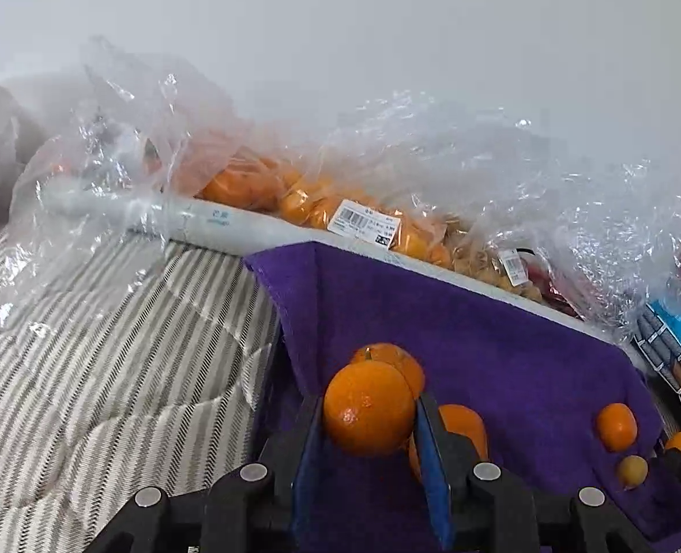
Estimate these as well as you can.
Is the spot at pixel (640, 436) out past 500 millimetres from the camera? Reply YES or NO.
NO.
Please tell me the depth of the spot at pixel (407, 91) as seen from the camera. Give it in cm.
31.4 centimetres.
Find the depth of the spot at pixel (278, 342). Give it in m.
0.160 metres.
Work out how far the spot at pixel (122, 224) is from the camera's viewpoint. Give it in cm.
22.8 centimetres.
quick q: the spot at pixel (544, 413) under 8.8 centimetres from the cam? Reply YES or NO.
NO.
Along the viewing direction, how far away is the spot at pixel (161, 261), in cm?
23.0 centimetres.
